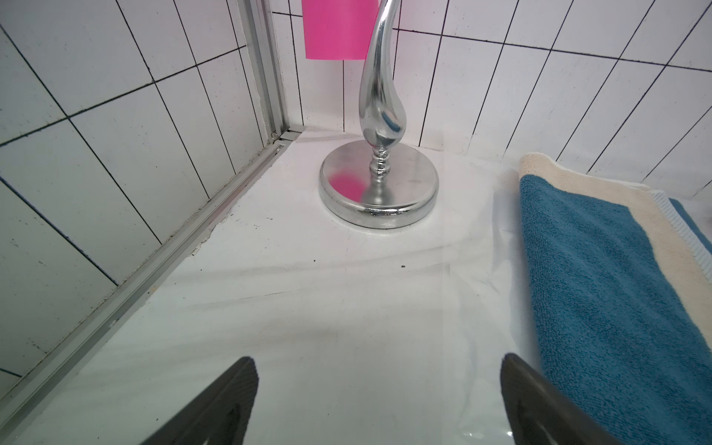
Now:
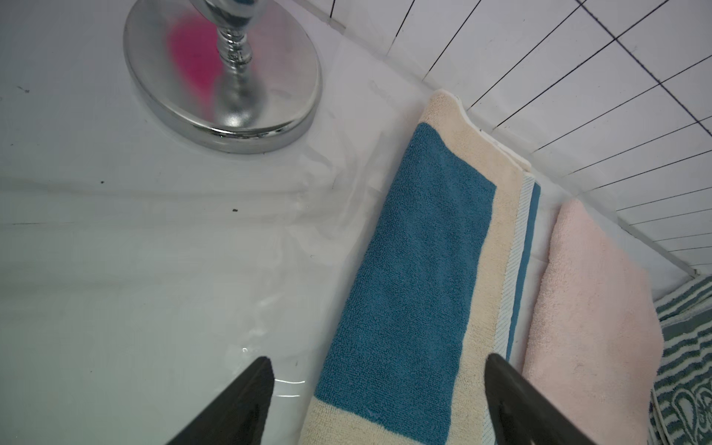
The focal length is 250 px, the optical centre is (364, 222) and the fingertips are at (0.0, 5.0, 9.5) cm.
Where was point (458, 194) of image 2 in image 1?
[593, 218]
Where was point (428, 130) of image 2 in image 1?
[534, 178]
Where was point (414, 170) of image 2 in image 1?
[539, 205]
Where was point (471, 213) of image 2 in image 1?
[618, 230]
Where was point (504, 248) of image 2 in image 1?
[685, 256]
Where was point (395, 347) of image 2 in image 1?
[627, 373]
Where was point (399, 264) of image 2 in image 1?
[575, 282]
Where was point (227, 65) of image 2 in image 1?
[375, 176]
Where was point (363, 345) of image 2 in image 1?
[586, 369]
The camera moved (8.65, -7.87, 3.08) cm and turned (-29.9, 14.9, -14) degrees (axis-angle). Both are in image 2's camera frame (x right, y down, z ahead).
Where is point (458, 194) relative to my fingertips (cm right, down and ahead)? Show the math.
Match in image 1: (593, 218)
Lens distortion: small
With the camera's turn undone = (593, 218) rotated by (29.9, -14.9, 14) degrees = (518, 136)
Parallax in x = 518 − 458 = 60 px
Pixels from centre = 518 − 364 = 154 px
Depth = (focal length × move right − pixels from centre × move ahead) / parallax = (250 × 8.65 − 154 × 3.08) / 60 = (2162.5 − 474.32) / 60 = 1688.18 / 60 = 28.1 cm
Right of the camera ≈ 10.6 cm
Down from the camera ≈ -2.9 cm
From the fingertips = (right, down, depth) − fingertips = (10.6, -2.9, 28.1) − (0.0, 5.0, 9.5) = (10.6, -7.9, 18.6) cm
Would the fingertips close on that exact spot? no
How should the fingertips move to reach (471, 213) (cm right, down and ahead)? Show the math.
Match in image 1: (618, 230)
Lens distortion: small
With the camera's turn undone = (618, 230) rotated by (29.9, -14.9, 14) degrees = (528, 152)
Parallax in y = 152 − 213 = -61 px
Pixels from centre = 152 − 222 = -70 px
Depth = (focal length × move down − pixels from centre × move ahead) / parallax = (250 × (-7.87) − (-70) × 3.08) / (-61) = (-1967.5 − (-215.6)) / (-61) = -1751.9 / (-61) = 28.7 cm
Right of the camera = (x − centre x) × depth / focal length = (471 − 364) × 28.7 / 250 = 12.3 cm
Down from the camera = (y − centre y) × depth / focal length = (213 − 222) × 28.7 / 250 = -1.0 cm
From the fingertips = (right, down, depth) − fingertips = (12.3, -1.0, 28.7) − (0.0, 5.0, 9.5) = (12.3, -6.0, 19.2) cm
Would the fingertips close on that exact spot? no
